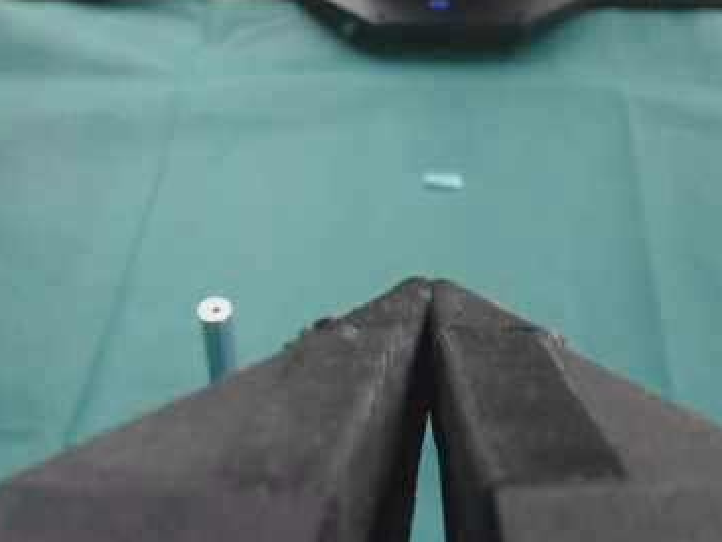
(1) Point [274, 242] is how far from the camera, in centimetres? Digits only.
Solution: 59.5
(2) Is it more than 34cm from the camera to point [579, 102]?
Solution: Yep
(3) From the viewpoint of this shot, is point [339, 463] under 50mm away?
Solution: Nope
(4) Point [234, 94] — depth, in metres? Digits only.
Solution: 0.696
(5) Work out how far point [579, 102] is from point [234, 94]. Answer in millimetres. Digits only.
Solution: 185
